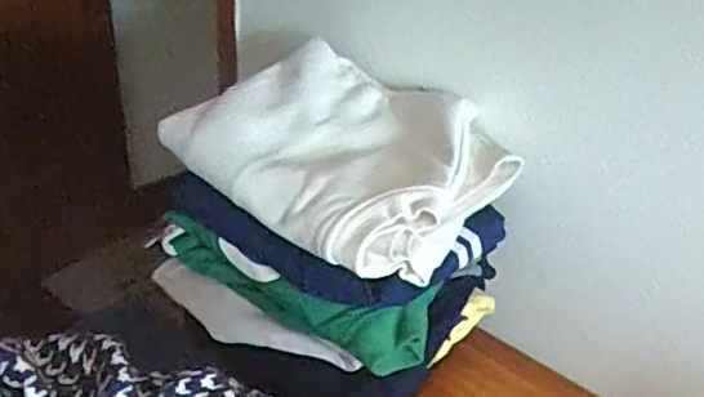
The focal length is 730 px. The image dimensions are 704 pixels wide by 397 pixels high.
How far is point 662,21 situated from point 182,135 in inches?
17.67

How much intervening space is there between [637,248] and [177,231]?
0.45 metres

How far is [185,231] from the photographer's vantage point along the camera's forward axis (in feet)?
2.13

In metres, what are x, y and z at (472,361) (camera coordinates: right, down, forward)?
(0.116, 0.157, 0.705)

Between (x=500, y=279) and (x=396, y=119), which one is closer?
(x=396, y=119)

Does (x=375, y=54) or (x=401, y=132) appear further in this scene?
(x=375, y=54)

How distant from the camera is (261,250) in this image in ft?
2.00

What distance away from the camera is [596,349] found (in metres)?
0.76

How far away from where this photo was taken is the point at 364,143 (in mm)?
647

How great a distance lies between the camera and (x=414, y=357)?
0.59 m

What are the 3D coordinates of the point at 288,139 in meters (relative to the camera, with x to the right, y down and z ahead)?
(-0.056, -0.051, 0.638)

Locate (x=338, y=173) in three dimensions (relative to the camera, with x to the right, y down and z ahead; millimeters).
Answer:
(-11, -20, 590)

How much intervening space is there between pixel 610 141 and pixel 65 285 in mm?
552

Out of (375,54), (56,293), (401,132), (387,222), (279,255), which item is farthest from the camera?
(375,54)

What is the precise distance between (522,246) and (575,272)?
0.06 meters

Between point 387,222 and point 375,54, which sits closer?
point 387,222

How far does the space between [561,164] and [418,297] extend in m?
0.22

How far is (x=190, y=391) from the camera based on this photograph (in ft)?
1.20

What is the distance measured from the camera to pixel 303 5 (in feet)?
2.09

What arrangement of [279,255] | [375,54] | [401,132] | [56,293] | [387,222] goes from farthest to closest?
[375,54]
[56,293]
[401,132]
[279,255]
[387,222]

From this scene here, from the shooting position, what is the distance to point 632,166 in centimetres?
71.2

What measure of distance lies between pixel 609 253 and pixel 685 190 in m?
0.10

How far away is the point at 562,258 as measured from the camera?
738 millimetres
